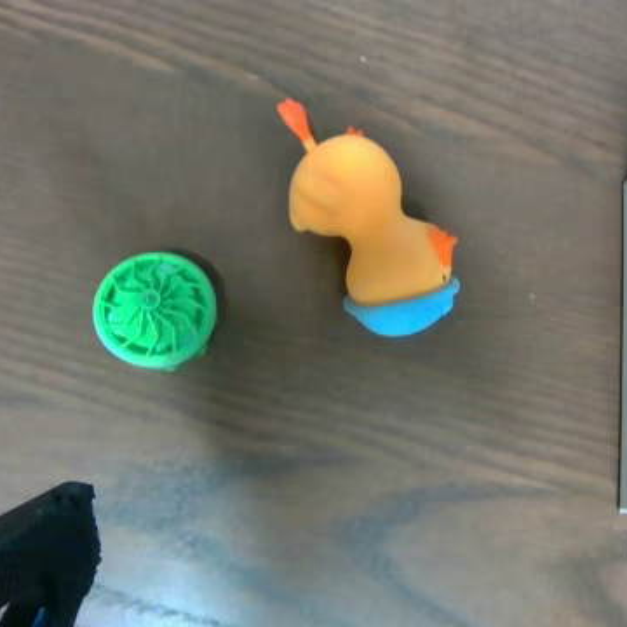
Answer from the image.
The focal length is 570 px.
### Is the orange duck toy sitting more than 30 millimeters off the gripper's centerline?
No

### To reach the orange duck toy near column 345, row 188, does the green round toy near column 155, row 295 need to go left or right, judging by the image?
Right

### Should the green round toy near column 155, row 295 go down or up in the frame in order to reach the orange duck toy near column 345, row 188?
Up

